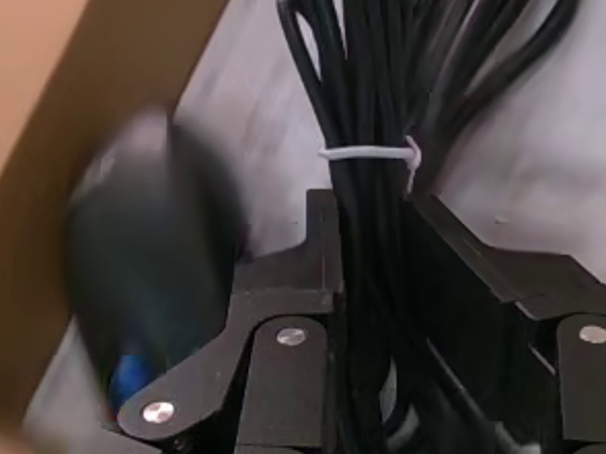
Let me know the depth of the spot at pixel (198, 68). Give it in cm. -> 31.6 cm, roughly.
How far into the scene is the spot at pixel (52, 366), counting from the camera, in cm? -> 30.2 cm or so.
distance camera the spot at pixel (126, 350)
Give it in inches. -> I'd say 9.9 in.
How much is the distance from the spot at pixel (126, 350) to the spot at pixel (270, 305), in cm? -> I get 13.3 cm.
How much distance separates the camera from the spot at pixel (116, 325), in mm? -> That's 253 mm.
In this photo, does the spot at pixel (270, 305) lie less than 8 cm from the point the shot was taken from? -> no
